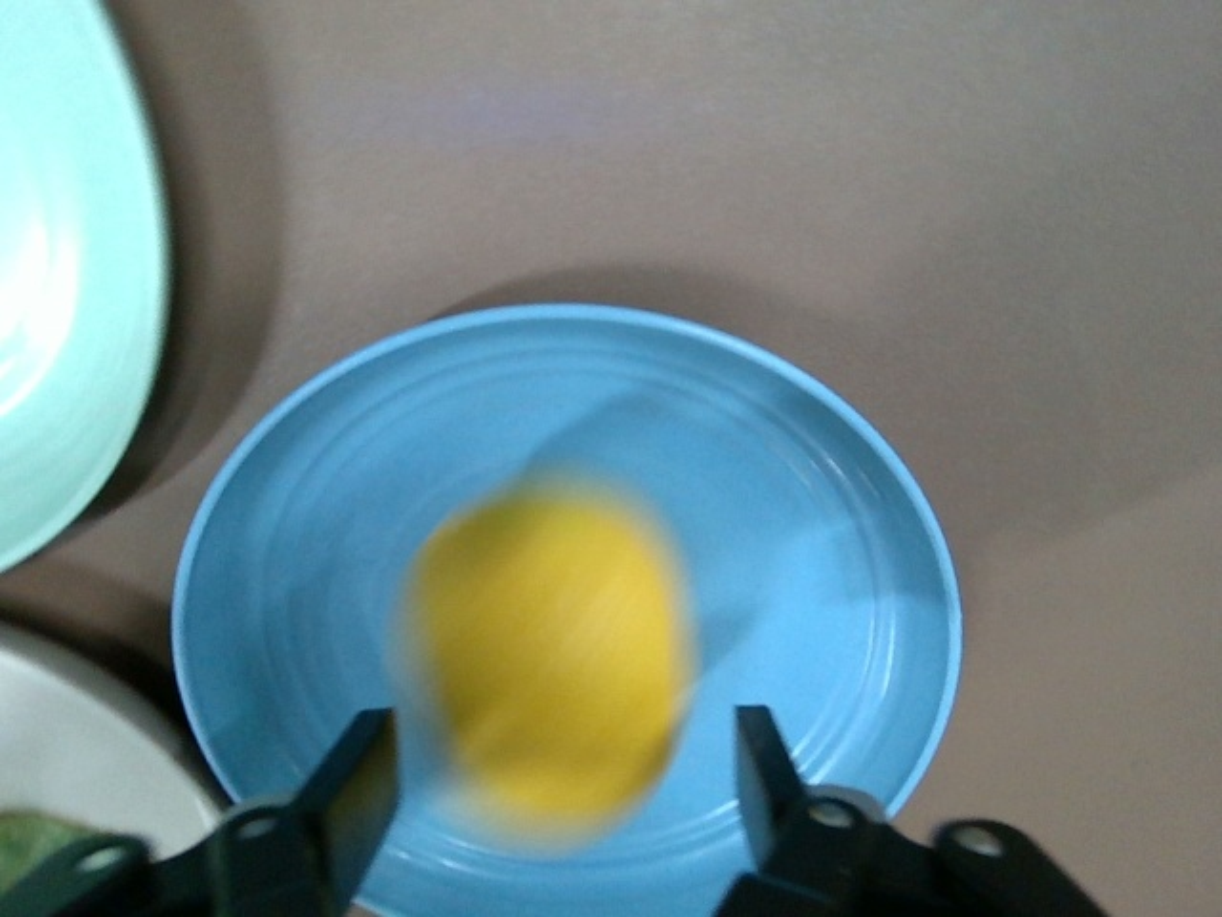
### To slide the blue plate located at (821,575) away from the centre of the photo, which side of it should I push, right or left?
left

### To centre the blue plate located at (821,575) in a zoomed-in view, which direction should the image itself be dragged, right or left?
left

